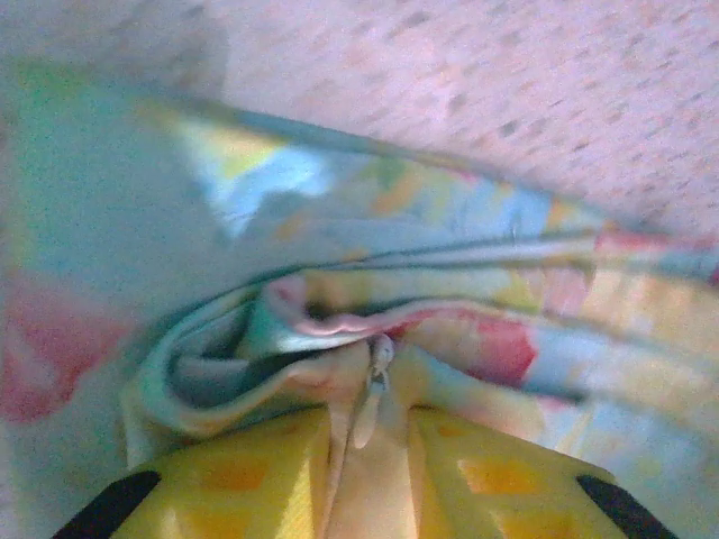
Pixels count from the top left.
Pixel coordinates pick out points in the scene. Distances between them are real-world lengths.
| the spot at (x=242, y=263) → the spot at (x=399, y=78) length | 4 cm |
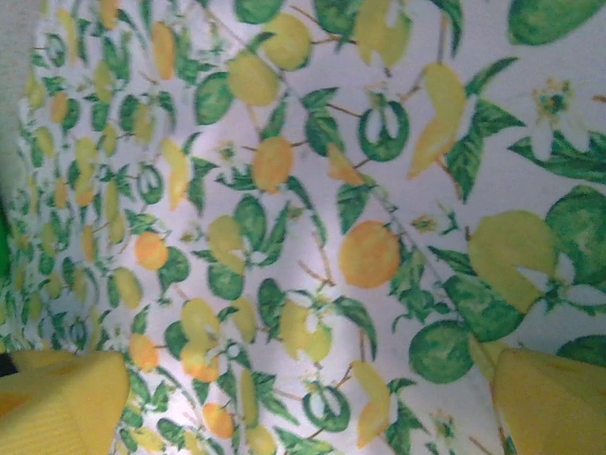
| the spot at (x=455, y=224) → the spot at (x=437, y=33) length | 6 cm |
